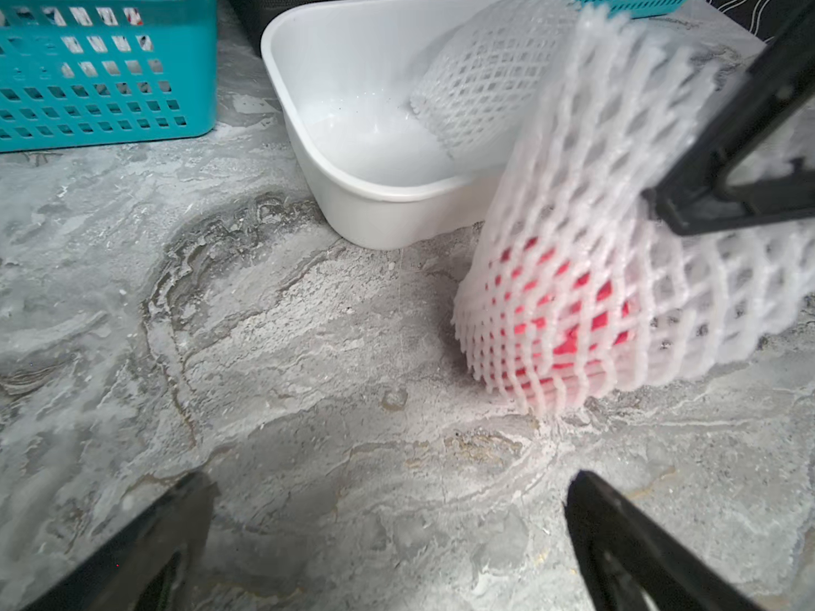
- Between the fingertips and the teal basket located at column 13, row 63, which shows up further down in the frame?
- the fingertips
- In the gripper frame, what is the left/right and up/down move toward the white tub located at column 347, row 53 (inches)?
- left 1.3 inches, up 4.3 inches
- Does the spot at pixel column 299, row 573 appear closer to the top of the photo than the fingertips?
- no
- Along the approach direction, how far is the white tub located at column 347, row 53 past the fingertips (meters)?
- 0.243 meters
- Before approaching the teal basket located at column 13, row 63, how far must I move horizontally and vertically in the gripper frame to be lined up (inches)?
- left 7.5 inches, up 3.9 inches
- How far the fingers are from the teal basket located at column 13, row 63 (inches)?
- 10.3 inches
